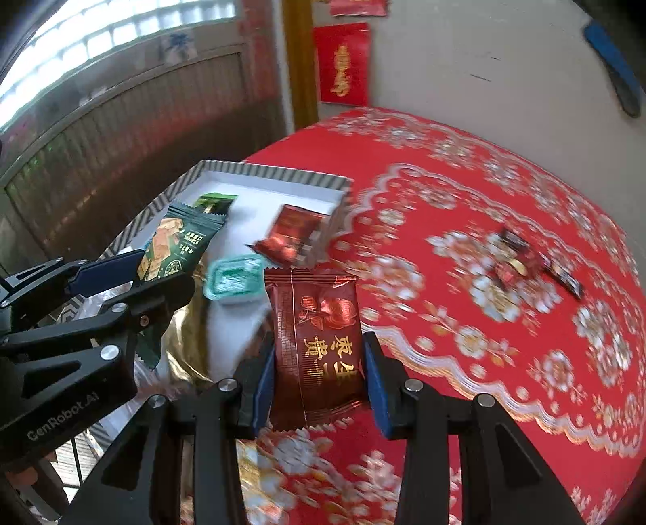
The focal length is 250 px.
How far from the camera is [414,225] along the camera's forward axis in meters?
0.251

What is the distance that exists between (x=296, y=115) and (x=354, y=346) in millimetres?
731

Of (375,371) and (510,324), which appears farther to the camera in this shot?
(510,324)

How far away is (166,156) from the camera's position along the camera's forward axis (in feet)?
1.380

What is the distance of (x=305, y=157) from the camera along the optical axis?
35.8cm

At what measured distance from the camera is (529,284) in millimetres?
196

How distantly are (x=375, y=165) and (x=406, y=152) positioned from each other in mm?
85

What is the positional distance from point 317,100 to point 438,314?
727 millimetres

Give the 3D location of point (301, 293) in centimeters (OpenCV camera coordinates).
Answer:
(-0.9, 1.0, 11.8)

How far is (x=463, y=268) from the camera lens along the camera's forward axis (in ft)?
0.699

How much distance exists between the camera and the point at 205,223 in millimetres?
126

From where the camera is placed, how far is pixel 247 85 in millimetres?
480

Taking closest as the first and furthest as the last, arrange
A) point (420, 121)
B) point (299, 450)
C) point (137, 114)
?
point (299, 450), point (137, 114), point (420, 121)

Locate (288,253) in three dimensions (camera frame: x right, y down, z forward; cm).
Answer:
(-2.7, -1.6, 20.5)

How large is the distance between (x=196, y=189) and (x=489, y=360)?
0.393 metres

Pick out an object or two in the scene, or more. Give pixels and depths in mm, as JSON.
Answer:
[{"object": "box", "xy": [279, 173], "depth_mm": 269}, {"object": "teal cup", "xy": [233, 278], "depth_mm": 195}, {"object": "dark red snack packet", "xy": [319, 347], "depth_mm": 102}, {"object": "red floral tablecloth", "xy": [485, 242], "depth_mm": 233}]

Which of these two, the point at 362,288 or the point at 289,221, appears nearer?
the point at 362,288

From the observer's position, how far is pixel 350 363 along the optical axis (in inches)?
3.88
